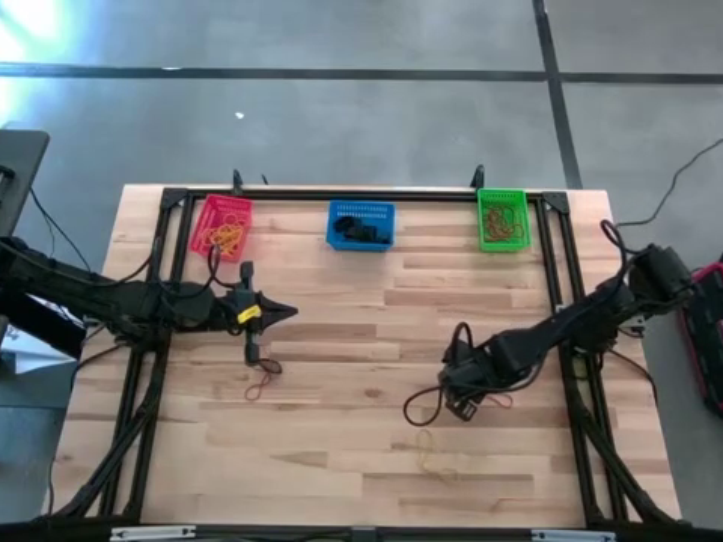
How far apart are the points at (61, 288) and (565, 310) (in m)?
0.770
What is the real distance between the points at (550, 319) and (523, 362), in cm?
7.8
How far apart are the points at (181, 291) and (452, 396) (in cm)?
47.7
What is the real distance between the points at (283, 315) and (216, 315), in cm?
11.9
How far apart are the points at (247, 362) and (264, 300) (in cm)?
11.0
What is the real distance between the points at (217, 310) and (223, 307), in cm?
1.1
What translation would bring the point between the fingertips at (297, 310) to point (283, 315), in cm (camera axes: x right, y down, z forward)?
-2.2, 0.6, -2.0
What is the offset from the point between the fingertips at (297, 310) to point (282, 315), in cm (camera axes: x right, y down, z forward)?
-2.4, 0.6, -2.1
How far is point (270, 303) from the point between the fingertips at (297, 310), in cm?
5.4
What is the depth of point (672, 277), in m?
0.665
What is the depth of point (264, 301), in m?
0.841
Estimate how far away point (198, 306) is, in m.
0.731
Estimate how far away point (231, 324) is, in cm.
80.7
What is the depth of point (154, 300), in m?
0.787
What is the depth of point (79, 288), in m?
0.746
